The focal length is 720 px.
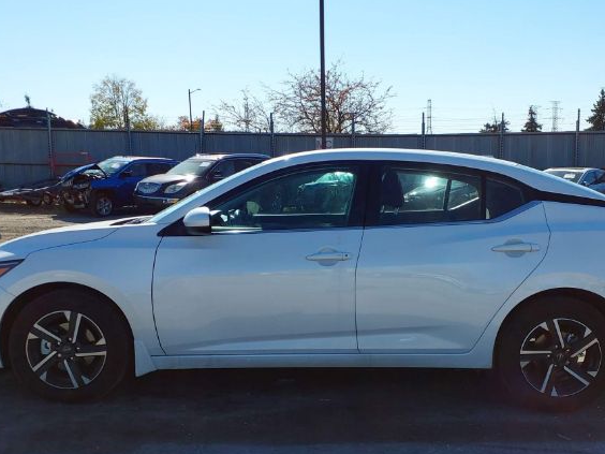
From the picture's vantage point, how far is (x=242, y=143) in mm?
25769

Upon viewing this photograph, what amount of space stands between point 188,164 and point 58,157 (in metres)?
8.73

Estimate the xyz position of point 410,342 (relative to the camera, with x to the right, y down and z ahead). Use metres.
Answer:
(0.67, 0.72, 4.45)

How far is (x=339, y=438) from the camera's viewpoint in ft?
13.6

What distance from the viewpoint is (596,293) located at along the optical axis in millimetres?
4367

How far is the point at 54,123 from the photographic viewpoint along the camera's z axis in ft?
127

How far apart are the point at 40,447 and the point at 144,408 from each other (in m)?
0.75

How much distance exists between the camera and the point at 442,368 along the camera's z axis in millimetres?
5035

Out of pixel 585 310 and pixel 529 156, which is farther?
pixel 529 156

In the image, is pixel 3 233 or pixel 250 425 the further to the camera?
pixel 3 233

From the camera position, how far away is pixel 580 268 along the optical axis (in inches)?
171

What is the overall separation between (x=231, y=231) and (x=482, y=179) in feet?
5.39

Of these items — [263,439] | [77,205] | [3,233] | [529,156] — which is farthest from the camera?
[529,156]

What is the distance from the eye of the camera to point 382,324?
4435 mm

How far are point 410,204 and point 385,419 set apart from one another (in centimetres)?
136

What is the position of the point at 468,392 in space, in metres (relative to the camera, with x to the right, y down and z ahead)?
(1.16, 1.15, 4.93)

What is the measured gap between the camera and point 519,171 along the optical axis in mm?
4649

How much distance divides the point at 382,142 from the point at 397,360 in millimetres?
21220

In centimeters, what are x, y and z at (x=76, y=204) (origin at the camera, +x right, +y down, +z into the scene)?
(-638, -62, 2085)

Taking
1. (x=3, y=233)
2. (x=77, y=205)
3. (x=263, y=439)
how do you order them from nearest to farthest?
(x=263, y=439) → (x=3, y=233) → (x=77, y=205)

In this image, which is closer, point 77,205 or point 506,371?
point 506,371

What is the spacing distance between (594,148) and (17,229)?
1835cm

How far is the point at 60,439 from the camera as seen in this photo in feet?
13.7
